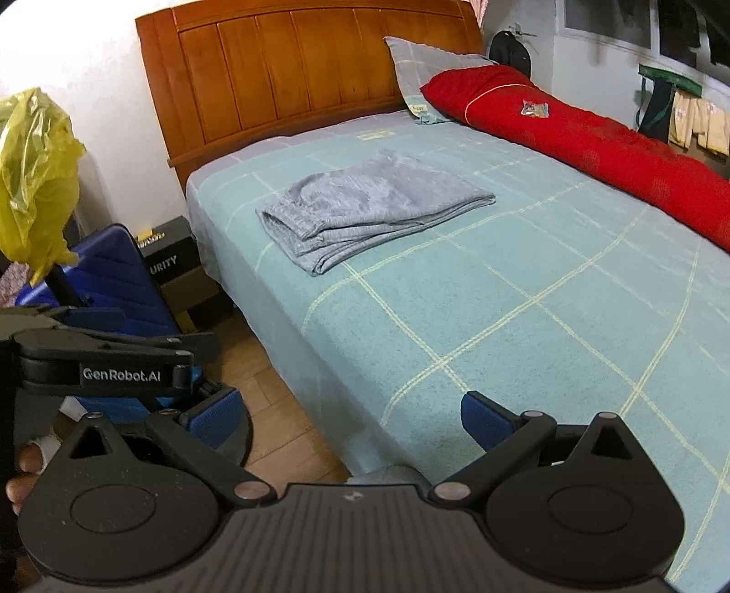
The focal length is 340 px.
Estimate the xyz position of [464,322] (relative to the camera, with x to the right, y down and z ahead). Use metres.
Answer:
(0.122, 0.011, 0.365)

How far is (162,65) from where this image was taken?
2.314ft

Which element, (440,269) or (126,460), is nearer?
(126,460)

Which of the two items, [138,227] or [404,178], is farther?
[138,227]

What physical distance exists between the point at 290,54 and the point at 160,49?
43.7 cm

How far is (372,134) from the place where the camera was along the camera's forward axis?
3.068 ft

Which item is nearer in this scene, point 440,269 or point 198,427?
point 198,427

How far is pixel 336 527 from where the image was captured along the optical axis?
2.03 inches

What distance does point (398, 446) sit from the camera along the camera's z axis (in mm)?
374

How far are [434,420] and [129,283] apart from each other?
744 millimetres

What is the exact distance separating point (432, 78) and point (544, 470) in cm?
137.3

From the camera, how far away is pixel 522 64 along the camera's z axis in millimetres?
1425

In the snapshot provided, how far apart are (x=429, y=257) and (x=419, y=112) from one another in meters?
0.902

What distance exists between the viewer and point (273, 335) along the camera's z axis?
0.668 metres

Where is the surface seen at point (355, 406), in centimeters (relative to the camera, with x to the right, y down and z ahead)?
(0.2, 12.3, 44.5)

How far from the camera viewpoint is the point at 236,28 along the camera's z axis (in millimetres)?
764

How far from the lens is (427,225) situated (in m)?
0.506

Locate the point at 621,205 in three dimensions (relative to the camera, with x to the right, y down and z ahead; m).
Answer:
(0.578, -0.233, 0.549)

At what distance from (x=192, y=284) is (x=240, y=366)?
12.62 inches

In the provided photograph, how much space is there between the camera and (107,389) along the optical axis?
13.6cm

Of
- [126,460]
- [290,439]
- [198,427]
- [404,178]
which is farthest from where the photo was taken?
[290,439]

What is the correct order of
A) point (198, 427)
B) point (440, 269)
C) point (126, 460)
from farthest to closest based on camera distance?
point (440, 269)
point (198, 427)
point (126, 460)

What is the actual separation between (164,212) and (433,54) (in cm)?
120.5
